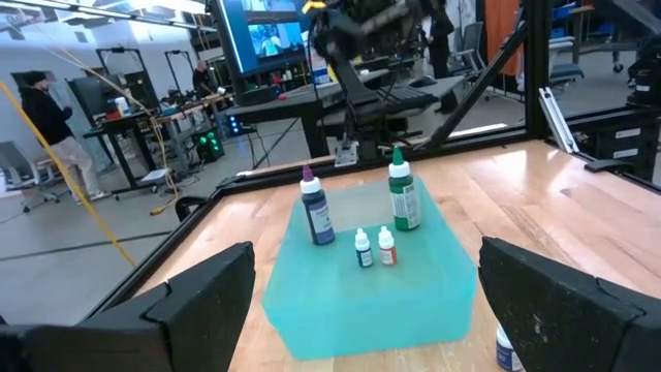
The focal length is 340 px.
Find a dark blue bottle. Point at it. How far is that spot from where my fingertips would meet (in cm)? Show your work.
Where the fingertips would meet: pixel (364, 247), depth ≈ 11.0 cm
Dark blue bottle: pixel (317, 210), depth ≈ 47.5 cm
Ahead = object depth - fingertip depth = 47.5 - 11.0 = 36.5 cm
Right of the fingertips ≈ -3.2 cm
Down from the fingertips ≈ 1.1 cm
Distance = √(ahead² + right² + down²) = √(36.5² + (-3.2)² + 1.1²) = 36.7 cm
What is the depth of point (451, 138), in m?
0.76
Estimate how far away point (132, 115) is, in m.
3.41
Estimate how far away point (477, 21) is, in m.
3.89
